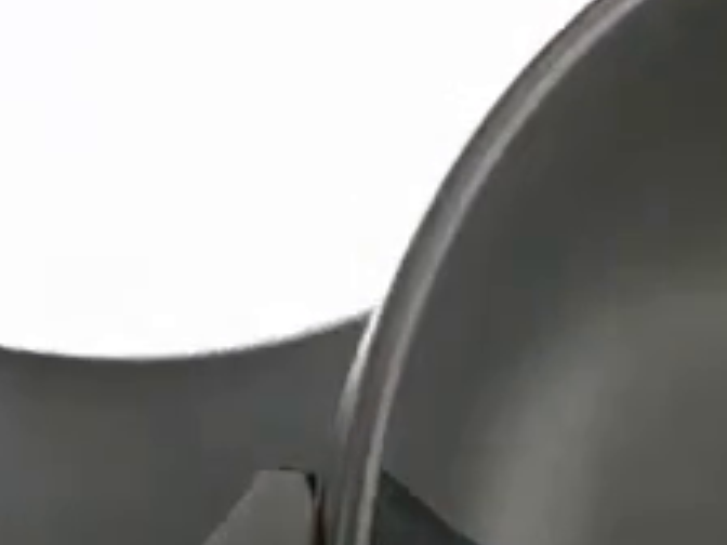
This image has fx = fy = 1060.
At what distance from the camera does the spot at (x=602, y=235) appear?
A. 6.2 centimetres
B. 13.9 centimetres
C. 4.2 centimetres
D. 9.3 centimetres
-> B
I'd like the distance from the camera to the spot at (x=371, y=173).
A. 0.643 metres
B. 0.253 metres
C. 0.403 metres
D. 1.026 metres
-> B
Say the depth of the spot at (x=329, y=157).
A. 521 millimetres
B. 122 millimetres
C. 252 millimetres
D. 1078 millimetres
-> C
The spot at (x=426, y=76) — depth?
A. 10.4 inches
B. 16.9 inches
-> A
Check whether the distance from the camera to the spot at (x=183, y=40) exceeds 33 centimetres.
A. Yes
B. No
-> B
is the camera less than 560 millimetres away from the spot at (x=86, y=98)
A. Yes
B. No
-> A
